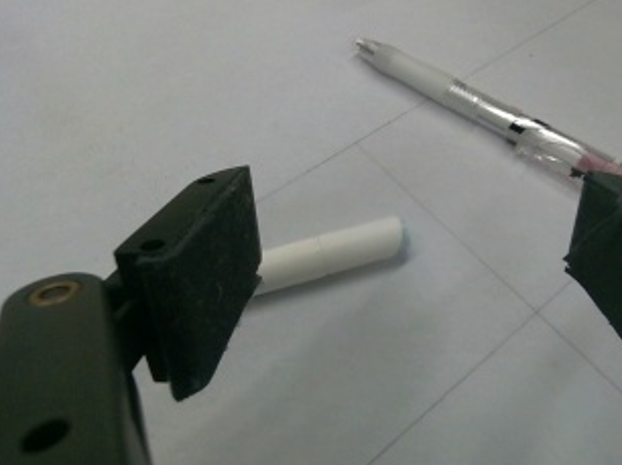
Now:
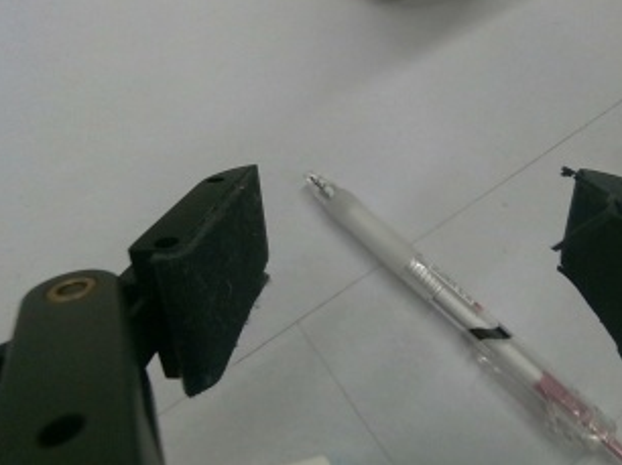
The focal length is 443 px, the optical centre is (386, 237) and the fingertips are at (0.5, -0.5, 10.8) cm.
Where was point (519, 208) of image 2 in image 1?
[545, 56]
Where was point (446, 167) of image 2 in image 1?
[475, 34]
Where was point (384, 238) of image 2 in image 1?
[425, 76]
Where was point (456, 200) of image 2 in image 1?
[487, 54]
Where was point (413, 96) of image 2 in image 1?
out of view
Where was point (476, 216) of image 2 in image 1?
[507, 64]
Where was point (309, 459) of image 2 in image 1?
[381, 220]
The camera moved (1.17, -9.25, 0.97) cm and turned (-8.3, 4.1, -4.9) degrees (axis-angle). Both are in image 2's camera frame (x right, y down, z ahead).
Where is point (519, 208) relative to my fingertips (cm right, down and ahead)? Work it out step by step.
Match in image 1: (545, 56)
Lens distortion: small
With the camera's turn undone = (545, 56) rotated by (8.3, -4.1, 4.9) degrees = (538, -4)
Disparity in y = -4 - 208 = -212 px
Pixels from centre = -4 - 237 = -241 px
Depth = (focal length · move down - pixels from centre · move ahead) / disparity = (443 · (-9.25) - (-241) · 0.97) / (-212) = (-4097.75 - (-233.77)) / (-212) = -3863.98 / (-212) = 18.2 cm
Right of the camera = (x - centre x) · depth / focal length = (519 - 386) · 18.2 / 443 = 5.5 cm
Down from the camera = (y - centre y) · depth / focal length = (208 - 237) · 18.2 / 443 = -1.2 cm
Offset = (right, down, depth) - fingertips = (5.5, -1.2, 18.2) - (0.5, -0.5, 10.8) = (5.0, -0.7, 7.4) cm
Would closing now pinch that exact spot? no
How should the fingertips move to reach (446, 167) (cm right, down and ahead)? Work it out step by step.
Match in image 1: (475, 34)
Lens distortion: small
With the camera's turn undone = (475, 34) rotated by (8.3, -4.1, 4.9) degrees = (469, -38)
Disparity in y = -38 - 167 = -205 px
Pixels from centre = -38 - 237 = -275 px
Depth = (focal length · move down - pixels from centre · move ahead) / disparity = (443 · (-9.25) - (-275) · 0.97) / (-205) = (-4097.75 - (-266.75)) / (-205) = -3831 / (-205) = 18.7 cm
Right of the camera = (x - centre x) · depth / focal length = (446 - 386) · 18.7 / 443 = 2.5 cm
Down from the camera = (y - centre y) · depth / focal length = (167 - 237) · 18.7 / 443 = -3.0 cm
Offset = (right, down, depth) - fingertips = (2.5, -3.0, 18.7) - (0.5, -0.5, 10.8) = (2.0, -2.5, 7.9) cm
Would closing now pinch that exact spot? no
